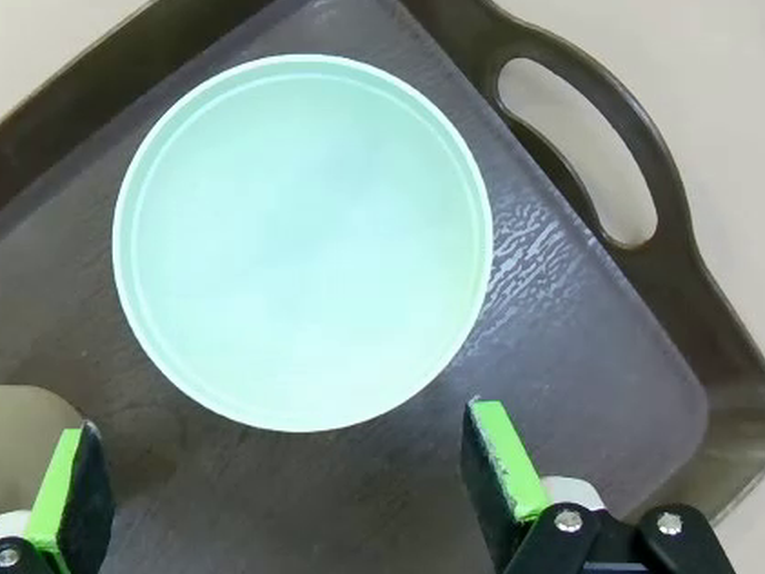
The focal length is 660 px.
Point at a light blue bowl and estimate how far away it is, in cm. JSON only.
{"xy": [304, 218], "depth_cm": 23.5}
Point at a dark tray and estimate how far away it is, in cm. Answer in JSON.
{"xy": [255, 536], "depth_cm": 23.0}
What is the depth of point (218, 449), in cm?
23.5
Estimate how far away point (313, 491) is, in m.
0.231
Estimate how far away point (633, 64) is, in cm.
25.4
